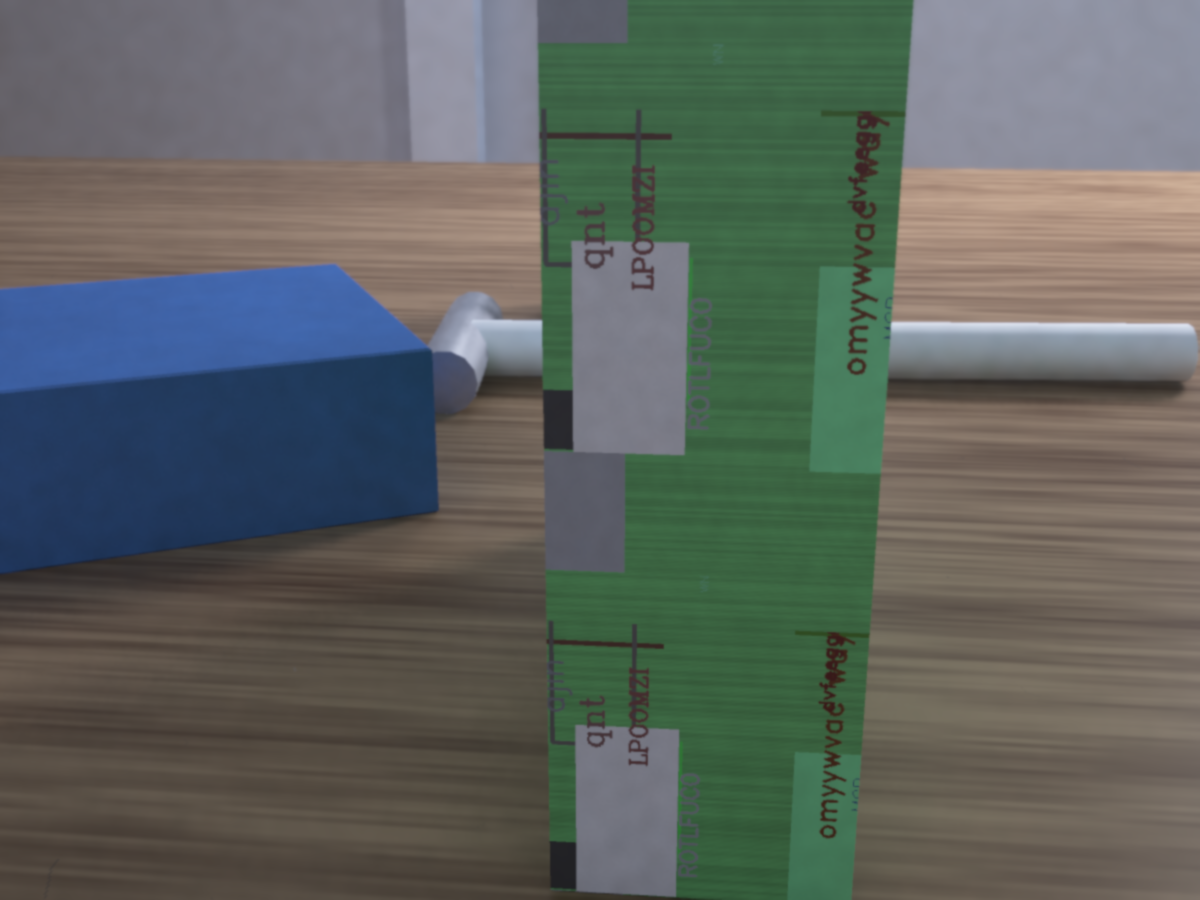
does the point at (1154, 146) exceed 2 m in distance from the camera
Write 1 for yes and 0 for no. 1
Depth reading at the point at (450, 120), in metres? About 3.03 m
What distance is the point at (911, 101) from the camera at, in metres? About 2.93 m
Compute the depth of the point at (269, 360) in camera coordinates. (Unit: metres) About 0.43 m
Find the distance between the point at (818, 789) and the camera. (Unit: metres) About 0.26 m
